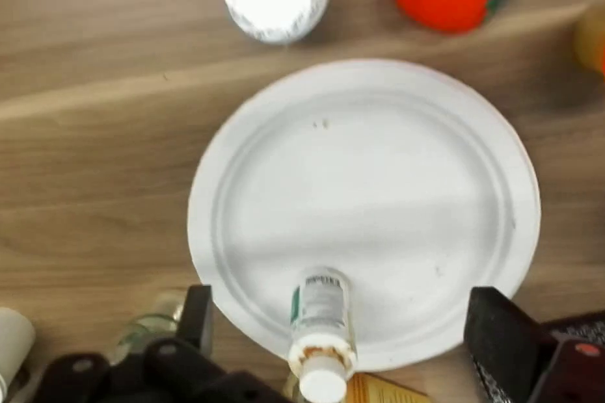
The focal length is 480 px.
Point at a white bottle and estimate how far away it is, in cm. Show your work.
Pixel: (322, 350)
Edge pixels: (292, 336), (352, 336)
Span in the image = 352 − 292 = 60 px
Real span ≈ 3.6 cm
Distance = focal length × real span / span in the image = 480 × 3.6 / 60 = 28.8 cm
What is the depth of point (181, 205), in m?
0.336
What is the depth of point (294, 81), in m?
0.267
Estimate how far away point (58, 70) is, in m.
0.301
